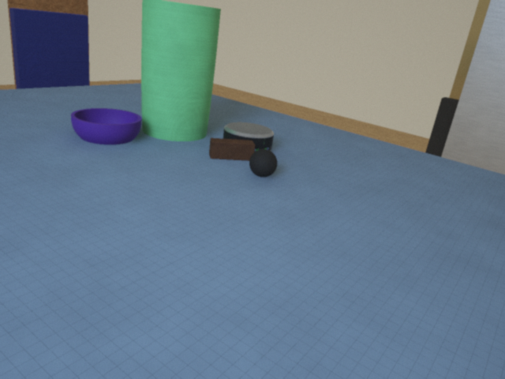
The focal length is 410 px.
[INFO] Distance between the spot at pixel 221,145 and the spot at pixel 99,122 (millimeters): 225
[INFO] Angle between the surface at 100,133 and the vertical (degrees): 10
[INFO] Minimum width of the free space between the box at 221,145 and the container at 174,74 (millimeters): 69
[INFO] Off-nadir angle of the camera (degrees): 68
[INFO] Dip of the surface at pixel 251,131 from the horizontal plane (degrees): 2
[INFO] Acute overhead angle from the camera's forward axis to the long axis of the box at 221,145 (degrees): 75
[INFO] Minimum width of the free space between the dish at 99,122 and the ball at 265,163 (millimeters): 194
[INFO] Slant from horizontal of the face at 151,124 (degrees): 87
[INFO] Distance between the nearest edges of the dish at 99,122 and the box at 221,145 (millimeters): 116
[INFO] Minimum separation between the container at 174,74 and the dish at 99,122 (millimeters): 13
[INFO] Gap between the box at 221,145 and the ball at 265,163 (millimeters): 44
